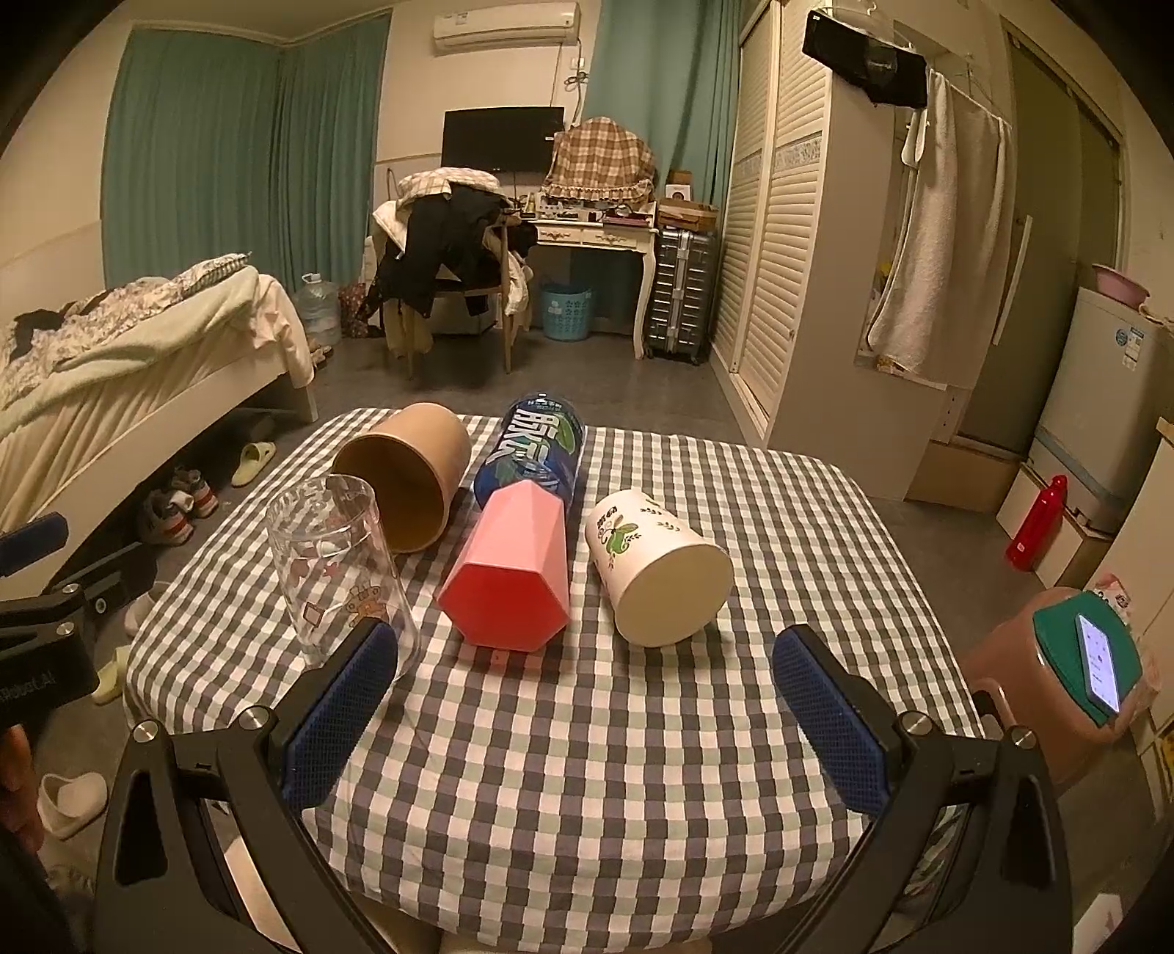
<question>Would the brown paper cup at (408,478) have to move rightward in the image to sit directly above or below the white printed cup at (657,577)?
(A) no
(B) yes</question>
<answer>(B) yes</answer>
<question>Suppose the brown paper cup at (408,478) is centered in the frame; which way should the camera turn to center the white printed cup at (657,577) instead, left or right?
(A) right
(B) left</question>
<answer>(A) right</answer>
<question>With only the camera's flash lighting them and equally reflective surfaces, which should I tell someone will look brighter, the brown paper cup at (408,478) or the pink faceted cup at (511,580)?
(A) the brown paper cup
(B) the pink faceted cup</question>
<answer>(B) the pink faceted cup</answer>
